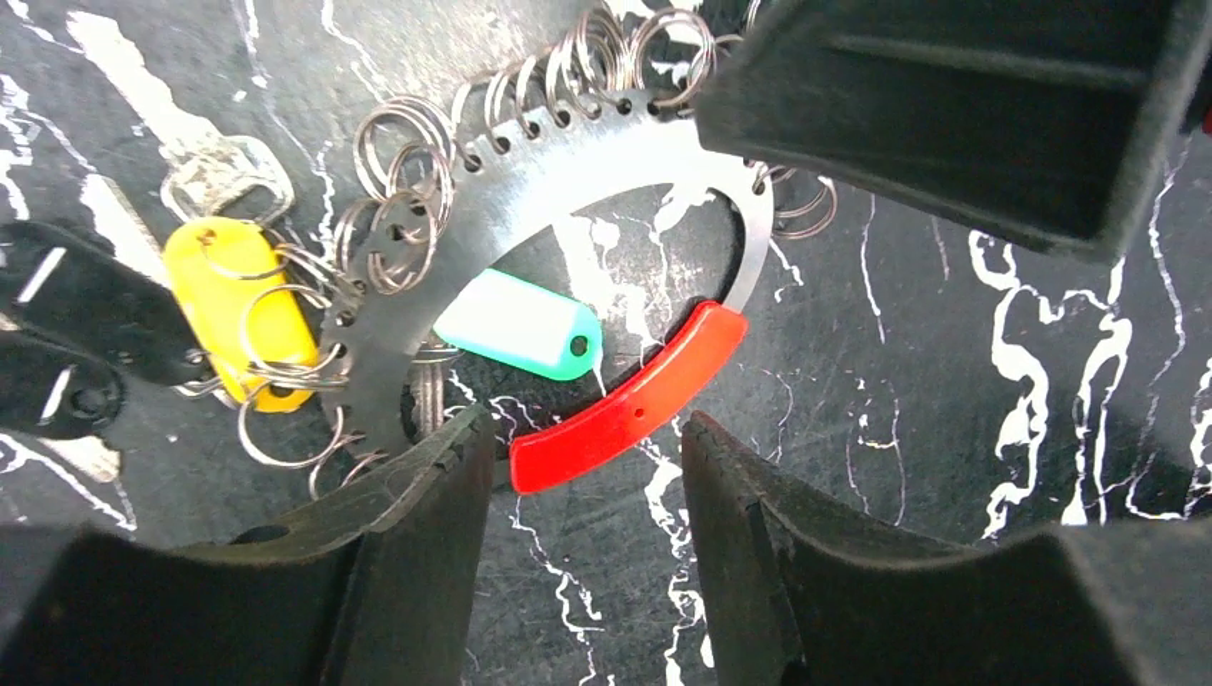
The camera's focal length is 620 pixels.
If the photo were rotated 180 degrees, would the small green tag @ (510, 322) be to the left or right of the yellow key @ (216, 250)?
Options: right | left
Answer: left
If I stand where the camera is, which way do I move my hand to go from the yellow key @ (216, 250) to the red plastic segment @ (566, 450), left or right?
Options: right | left
Answer: right
